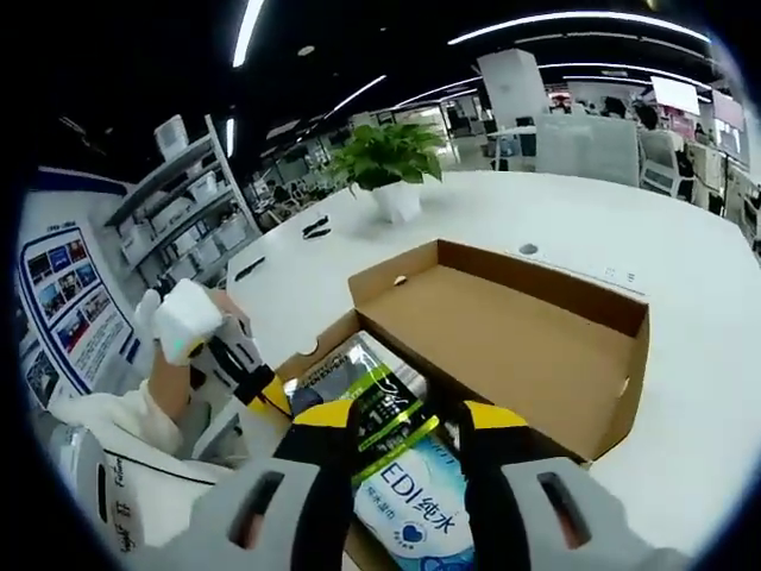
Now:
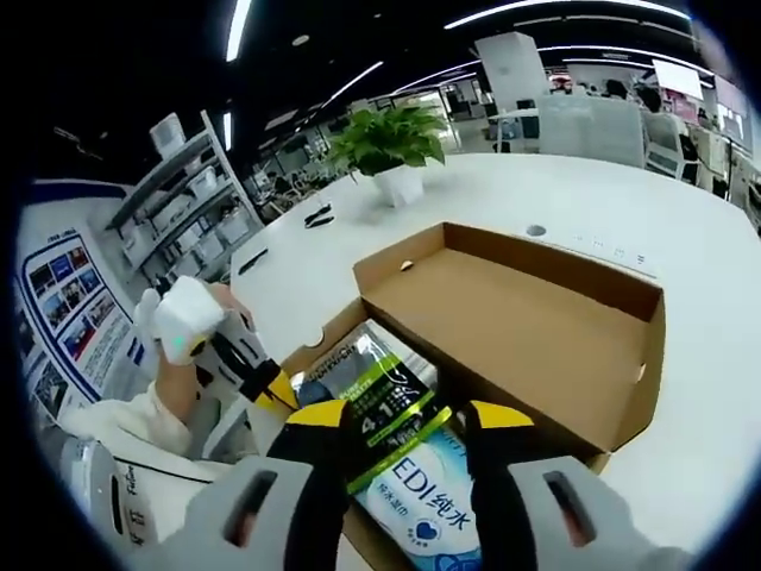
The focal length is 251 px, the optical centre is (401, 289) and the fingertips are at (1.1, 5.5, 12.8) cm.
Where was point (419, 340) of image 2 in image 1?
[409, 352]
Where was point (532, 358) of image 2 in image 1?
[518, 372]
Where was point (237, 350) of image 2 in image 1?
[233, 354]
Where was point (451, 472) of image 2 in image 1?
[437, 478]
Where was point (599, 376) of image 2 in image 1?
[584, 390]
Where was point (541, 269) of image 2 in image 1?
[531, 286]
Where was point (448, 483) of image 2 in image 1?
[434, 488]
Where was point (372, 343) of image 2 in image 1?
[364, 353]
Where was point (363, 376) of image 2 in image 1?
[355, 385]
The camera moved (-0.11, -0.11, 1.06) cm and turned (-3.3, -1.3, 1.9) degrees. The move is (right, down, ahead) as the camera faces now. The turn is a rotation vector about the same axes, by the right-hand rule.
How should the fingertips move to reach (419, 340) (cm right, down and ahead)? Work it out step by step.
Match in image 1: (409, 352)
Lens distortion: small
Corrected for the turn = (409, 352) rotated by (3.3, 1.3, -1.9) degrees = (416, 337)
Shift in x = 416 - 419 = -3 px, too small to triangulate
Estimated depth: about 22.5 cm
Right of the camera = (x - centre x) * depth / focal length = (419 - 401) * 22.5 / 251 = 1.6 cm
Down from the camera = (y - centre y) * depth / focal length = (340 - 289) * 22.5 / 251 = 4.6 cm
From the fingertips = (right, down, depth) - fingertips = (1.6, 4.6, 22.5) - (1.1, 5.5, 12.8) = (0.5, -0.9, 9.7) cm
Between the fingers? no
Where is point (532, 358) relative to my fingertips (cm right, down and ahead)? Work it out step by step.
Match in image 1: (518, 372)
Lens distortion: too large to triangulate
Estimated depth: about 17.0 cm
Right of the camera: about 10.1 cm
Down from the camera: about 5.3 cm
From the fingertips = (right, down, depth) - fingertips = (10.1, 5.3, 17.0) - (1.1, 5.5, 12.8) = (9.0, -0.2, 4.2) cm
Between the fingers? no
